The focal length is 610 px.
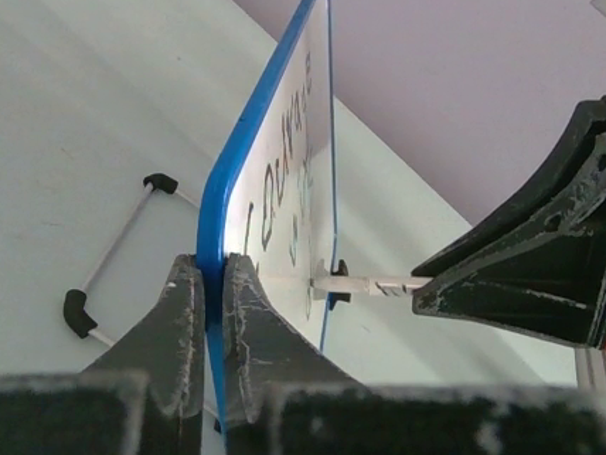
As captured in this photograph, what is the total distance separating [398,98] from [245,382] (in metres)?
0.769

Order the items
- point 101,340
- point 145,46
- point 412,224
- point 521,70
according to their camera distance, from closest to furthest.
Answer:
point 101,340, point 145,46, point 412,224, point 521,70

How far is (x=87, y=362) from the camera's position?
0.294 meters

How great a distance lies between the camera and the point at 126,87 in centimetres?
48.5

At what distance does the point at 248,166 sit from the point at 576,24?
676 millimetres

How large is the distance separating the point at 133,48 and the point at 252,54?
0.209 m

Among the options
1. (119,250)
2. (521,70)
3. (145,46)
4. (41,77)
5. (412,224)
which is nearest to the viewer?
(119,250)

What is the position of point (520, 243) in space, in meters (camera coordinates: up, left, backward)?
(-0.006, -0.095, -0.286)

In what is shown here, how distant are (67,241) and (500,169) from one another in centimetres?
60.7

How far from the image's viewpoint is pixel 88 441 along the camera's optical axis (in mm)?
32

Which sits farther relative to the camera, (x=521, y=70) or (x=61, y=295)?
(x=521, y=70)

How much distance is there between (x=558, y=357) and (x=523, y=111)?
291 millimetres

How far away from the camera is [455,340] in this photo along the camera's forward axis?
57.0 cm

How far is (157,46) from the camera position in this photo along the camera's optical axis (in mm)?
568

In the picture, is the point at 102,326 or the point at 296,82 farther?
the point at 102,326

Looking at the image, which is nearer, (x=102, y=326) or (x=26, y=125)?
(x=102, y=326)

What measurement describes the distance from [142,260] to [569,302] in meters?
0.230

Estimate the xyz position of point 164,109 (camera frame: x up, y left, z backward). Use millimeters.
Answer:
(99, 117, -499)

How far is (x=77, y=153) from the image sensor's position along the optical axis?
15.31 inches

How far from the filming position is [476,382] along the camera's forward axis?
1.792ft

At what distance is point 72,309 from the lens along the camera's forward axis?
304 mm

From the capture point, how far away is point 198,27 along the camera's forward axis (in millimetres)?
667

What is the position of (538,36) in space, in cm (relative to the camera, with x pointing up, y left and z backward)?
(22.4, -27.2, -73.6)
